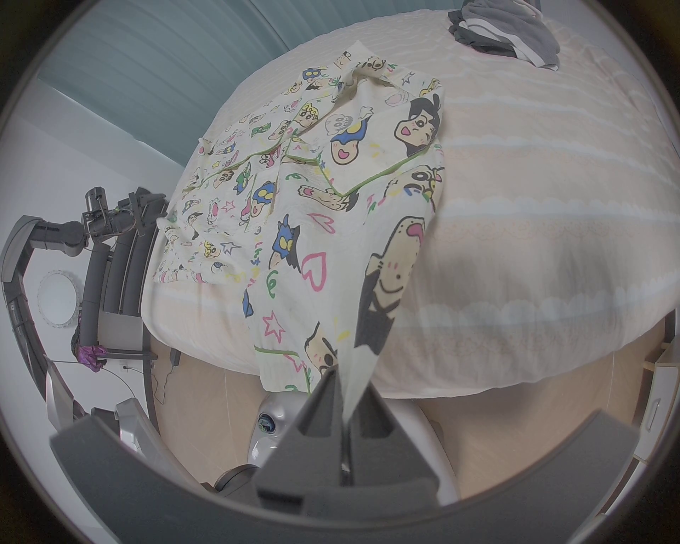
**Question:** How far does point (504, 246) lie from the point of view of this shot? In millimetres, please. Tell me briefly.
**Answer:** Seen from the camera, point (504, 246) lies at a depth of 100 mm.

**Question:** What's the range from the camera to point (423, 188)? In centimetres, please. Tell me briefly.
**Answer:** Looking through the camera, point (423, 188) is about 9.8 cm away.

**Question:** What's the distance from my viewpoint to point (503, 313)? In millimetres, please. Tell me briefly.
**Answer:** Along the camera's viewing axis, point (503, 313) is 93 mm out.

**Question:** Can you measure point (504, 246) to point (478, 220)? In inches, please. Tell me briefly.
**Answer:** The direct distance between point (504, 246) and point (478, 220) works out to 1.0 in.

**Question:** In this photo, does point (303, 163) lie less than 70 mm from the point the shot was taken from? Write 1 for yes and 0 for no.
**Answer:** 0

